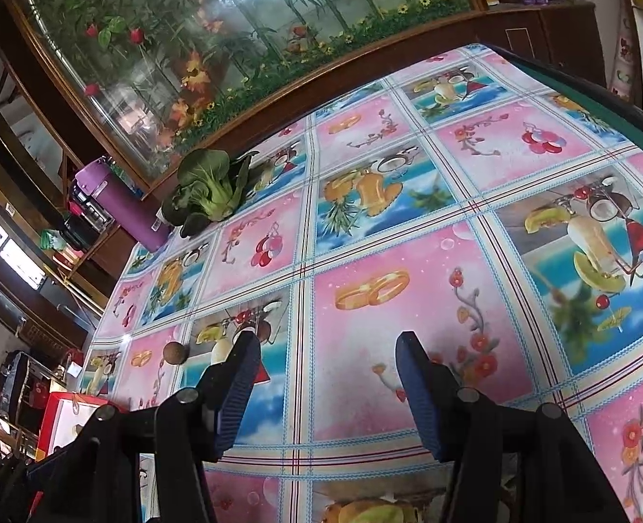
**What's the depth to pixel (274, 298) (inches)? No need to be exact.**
It's about 10 in away.

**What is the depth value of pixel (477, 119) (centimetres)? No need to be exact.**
The depth is 26 cm.

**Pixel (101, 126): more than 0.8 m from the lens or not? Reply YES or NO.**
YES.

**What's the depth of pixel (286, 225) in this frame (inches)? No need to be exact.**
12 in from the camera.

